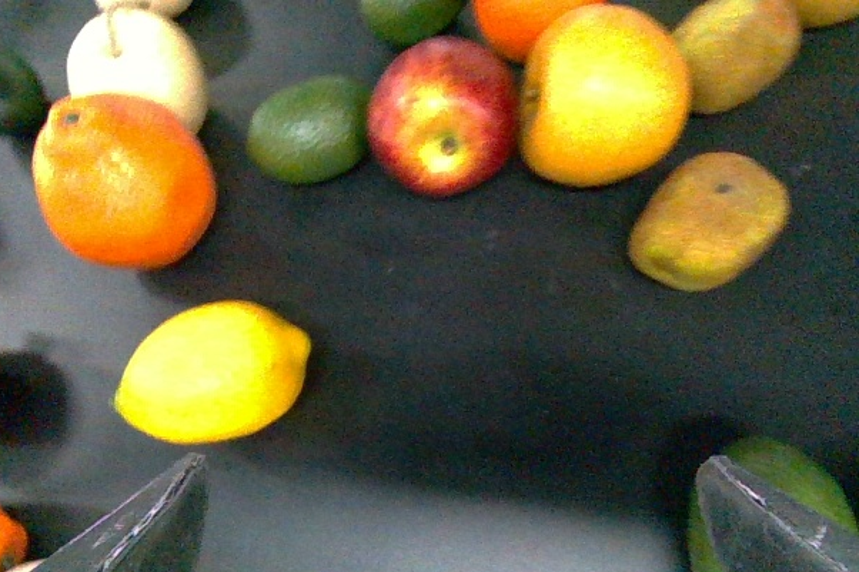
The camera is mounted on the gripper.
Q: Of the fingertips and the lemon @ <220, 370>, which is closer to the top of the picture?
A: The lemon @ <220, 370>.
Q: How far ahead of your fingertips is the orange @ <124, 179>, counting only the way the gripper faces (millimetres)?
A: Around 225mm.
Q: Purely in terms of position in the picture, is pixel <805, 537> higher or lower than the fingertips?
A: Lower.
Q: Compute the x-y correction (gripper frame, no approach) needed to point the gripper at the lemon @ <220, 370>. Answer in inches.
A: Left 3.6in; down 2.7in.
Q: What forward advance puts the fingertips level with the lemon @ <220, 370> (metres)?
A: Around 0.144m.
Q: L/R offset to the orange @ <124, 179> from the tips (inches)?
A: Left 6.1in.
